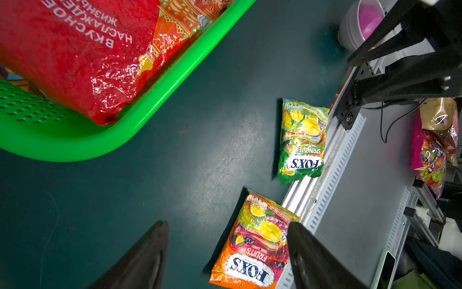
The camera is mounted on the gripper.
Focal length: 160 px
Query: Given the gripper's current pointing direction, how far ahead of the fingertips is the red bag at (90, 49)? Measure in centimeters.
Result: 9.6cm
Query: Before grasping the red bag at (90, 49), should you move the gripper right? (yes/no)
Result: No
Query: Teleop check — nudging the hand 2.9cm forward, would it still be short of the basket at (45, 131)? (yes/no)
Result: Yes
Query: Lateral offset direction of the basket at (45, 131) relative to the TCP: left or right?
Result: Left
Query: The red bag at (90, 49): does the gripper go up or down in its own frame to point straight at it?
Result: Up
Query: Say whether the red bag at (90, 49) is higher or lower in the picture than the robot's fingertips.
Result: Higher
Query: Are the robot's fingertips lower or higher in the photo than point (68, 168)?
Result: Lower
